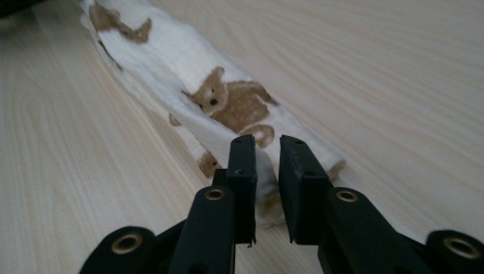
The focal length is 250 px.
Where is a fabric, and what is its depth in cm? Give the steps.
Location: (184, 80)
Edges: (173, 128), (233, 63)
Span in pixels = √((233 - 173)² + (128 - 63)²) = 88 px
Actual span ≈ 6.2 cm
Distance = focal length · actual span / span in pixels = 250 · 6.2 / 88 = 17.6 cm
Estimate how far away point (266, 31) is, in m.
0.23
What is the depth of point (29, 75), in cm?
23.5
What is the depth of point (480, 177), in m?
0.13
